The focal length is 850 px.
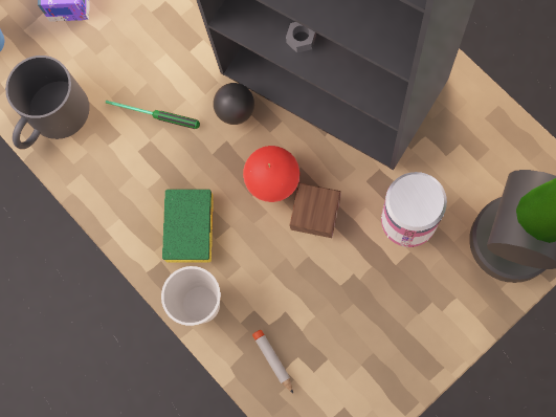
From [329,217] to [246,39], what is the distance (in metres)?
0.25

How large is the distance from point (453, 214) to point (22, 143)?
58.8cm

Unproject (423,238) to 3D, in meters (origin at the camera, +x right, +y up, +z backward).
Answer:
(0.185, -0.038, -1.081)

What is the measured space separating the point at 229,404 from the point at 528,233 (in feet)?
3.91

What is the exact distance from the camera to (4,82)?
122.4cm

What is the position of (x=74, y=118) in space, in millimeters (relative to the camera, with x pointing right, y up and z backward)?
(-278, 122, -1166)

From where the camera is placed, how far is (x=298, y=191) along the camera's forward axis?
1122 millimetres

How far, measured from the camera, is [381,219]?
1.13 meters

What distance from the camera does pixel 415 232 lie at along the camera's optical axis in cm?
103.2

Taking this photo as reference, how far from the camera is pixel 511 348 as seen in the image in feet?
6.49

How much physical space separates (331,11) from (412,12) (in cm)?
8.2

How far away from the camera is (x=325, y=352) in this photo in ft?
3.62

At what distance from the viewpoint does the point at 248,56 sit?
3.945ft

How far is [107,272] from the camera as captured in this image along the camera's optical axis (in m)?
2.09

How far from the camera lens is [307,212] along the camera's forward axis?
111.5 centimetres

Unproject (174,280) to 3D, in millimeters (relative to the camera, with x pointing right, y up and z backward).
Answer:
(-130, -90, -1069)
